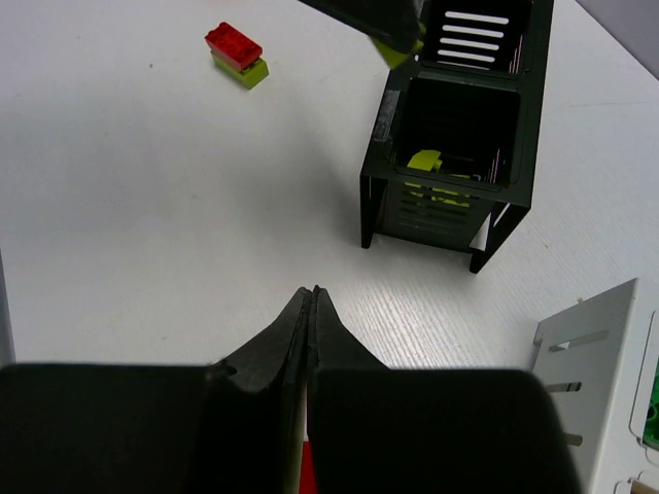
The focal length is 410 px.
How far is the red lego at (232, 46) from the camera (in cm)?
45.0
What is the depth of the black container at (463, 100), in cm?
26.8
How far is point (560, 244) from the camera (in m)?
0.368
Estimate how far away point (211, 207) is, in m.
0.409
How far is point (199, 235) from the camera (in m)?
0.398
